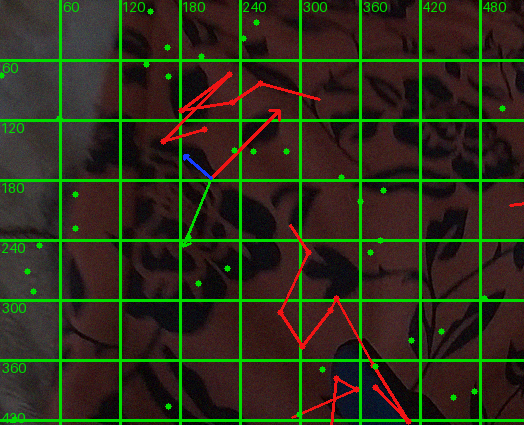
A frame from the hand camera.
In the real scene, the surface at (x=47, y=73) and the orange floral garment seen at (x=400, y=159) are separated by 15.2 centimeters, point to point.
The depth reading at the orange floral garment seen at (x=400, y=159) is 18.5 centimeters.
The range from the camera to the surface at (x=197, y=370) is 13.8 centimeters.
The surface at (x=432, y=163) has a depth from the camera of 18.8 centimeters.
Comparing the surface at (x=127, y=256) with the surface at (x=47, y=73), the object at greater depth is the surface at (x=47, y=73).
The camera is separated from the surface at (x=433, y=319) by 15.9 centimeters.
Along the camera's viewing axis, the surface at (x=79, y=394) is 12.6 centimeters out.
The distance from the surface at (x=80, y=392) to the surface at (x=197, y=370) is 3.7 centimeters.
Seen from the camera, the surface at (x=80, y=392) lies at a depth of 12.6 centimeters.
